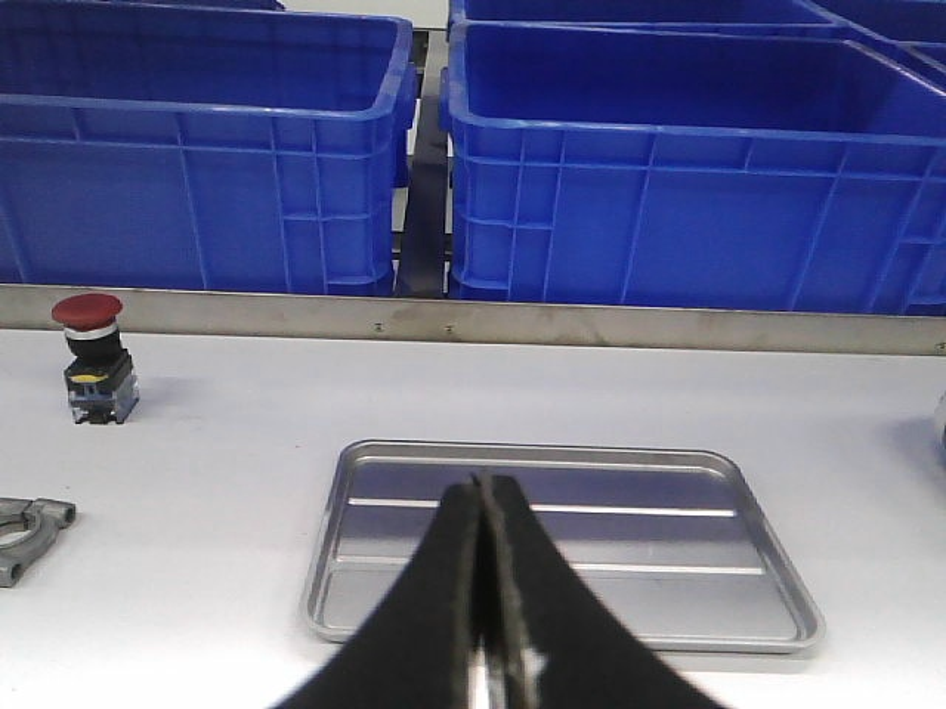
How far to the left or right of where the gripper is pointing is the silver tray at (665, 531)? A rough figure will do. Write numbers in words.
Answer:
right one hundred two millimetres
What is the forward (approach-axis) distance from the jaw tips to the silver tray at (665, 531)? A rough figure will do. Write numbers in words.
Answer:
two hundred thirty-six millimetres
